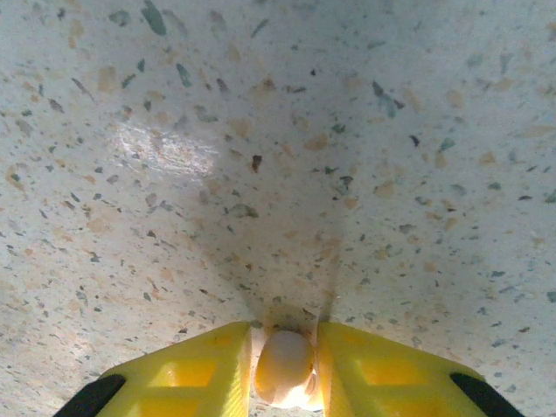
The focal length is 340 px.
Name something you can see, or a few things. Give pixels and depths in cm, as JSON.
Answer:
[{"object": "pale rounded earbud", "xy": [283, 365], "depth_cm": 8.5}]

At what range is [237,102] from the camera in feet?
0.201

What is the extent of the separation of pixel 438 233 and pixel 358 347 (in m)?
0.029

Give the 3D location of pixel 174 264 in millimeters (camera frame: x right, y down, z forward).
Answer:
(-26, 14, 85)

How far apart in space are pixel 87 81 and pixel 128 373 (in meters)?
0.055

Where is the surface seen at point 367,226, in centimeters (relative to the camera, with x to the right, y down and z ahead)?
(1.9, 0.4, 7.1)

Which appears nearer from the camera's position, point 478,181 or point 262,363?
point 478,181

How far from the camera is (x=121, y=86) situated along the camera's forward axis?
63mm

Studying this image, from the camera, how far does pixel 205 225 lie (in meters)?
0.077

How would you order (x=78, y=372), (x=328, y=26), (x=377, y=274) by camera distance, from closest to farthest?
(x=328, y=26) → (x=377, y=274) → (x=78, y=372)

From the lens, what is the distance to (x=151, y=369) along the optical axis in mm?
66

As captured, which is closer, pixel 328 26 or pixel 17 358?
pixel 328 26

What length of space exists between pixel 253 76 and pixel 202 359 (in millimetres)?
56

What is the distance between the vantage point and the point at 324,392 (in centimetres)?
8.1

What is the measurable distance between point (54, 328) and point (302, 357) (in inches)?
3.18

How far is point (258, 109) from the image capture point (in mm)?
61

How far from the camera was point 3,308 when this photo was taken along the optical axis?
0.106 m

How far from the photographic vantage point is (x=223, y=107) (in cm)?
6.2
